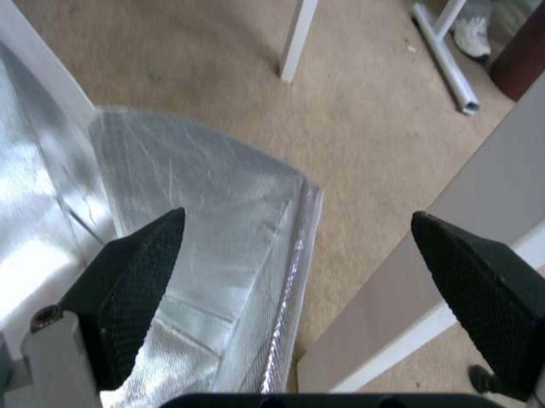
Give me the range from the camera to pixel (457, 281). 0.095 metres
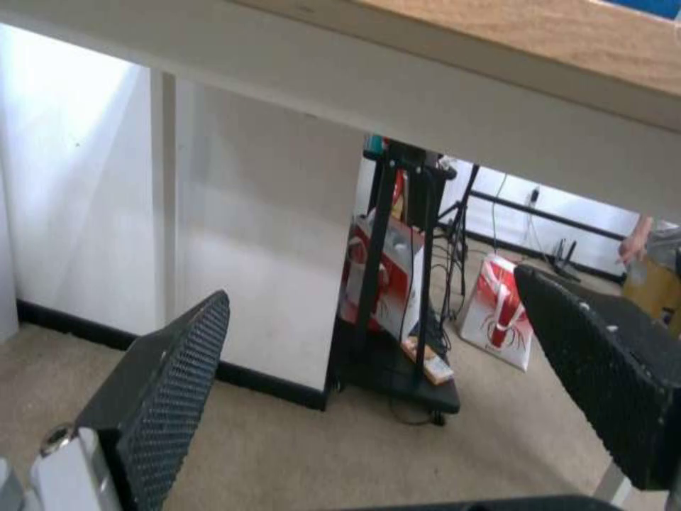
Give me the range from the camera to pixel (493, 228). 2.905 metres
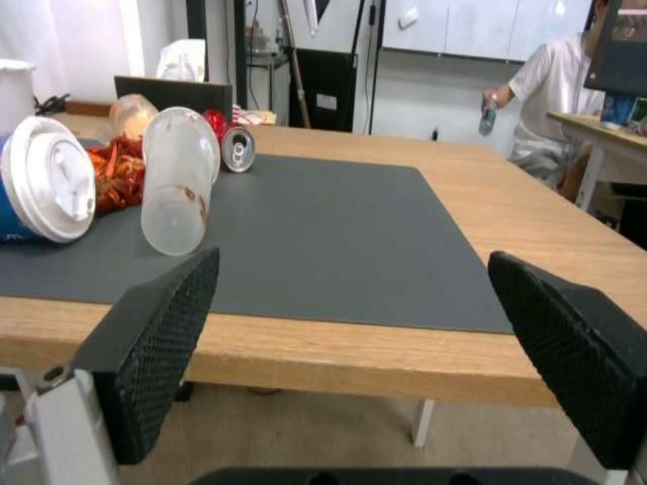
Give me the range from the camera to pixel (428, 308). 0.262 metres
